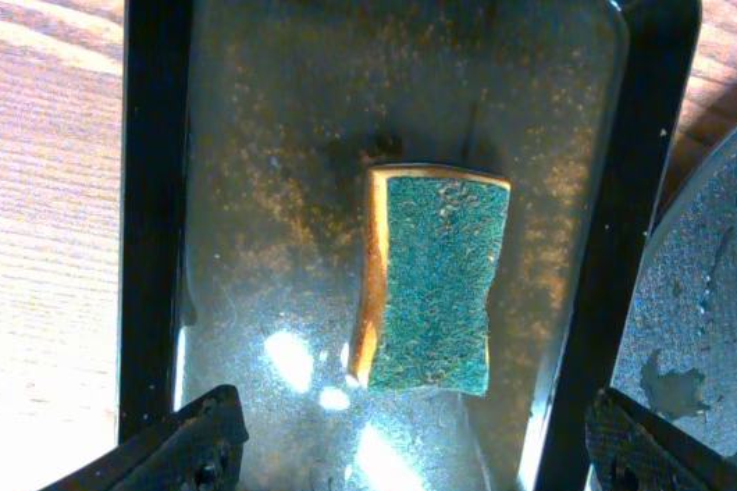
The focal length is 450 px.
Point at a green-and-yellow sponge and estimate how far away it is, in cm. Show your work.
Position in the image: (435, 207)
Edges: (422, 385), (439, 169)
Size in the image = sqrt((439 - 422)^2 + (385 - 169)^2) = 217 px
Physical size: about 8.6 cm
Depth = focal length * physical size / size in the image = 450 * 8.6 / 217 = 17.8 cm
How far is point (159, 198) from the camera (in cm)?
16.5
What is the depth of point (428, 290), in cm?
17.4
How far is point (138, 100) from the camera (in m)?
0.143
